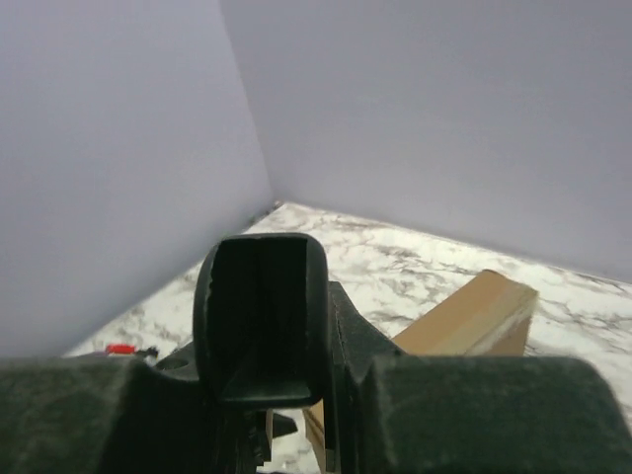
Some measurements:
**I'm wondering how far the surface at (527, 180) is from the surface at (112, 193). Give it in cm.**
about 77.7cm

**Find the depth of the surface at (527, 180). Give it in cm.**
about 64.8cm

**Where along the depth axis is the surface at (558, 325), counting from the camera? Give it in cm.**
about 58.0cm

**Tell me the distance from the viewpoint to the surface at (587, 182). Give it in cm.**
about 59.3cm

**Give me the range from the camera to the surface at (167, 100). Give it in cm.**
about 81.4cm

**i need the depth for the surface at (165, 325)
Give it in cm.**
about 73.8cm

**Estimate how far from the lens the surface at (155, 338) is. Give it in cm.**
about 71.4cm

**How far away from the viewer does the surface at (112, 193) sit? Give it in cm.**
about 77.0cm

